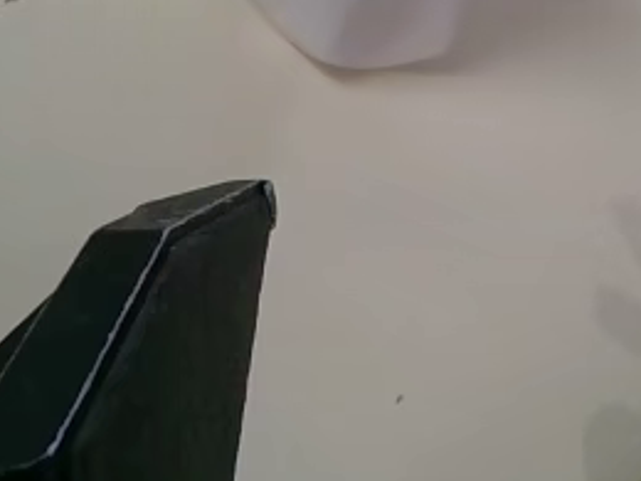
The real-world distance between the point at (565, 16) and the point at (388, 23) is approximately 10.9 centimeters.
The real-world distance between the point at (452, 25) and the point at (122, 309) is approximately 25.1 centimeters.
The real-world distance between the point at (82, 376) and the point at (149, 220) is approximately 2.2 centimeters.
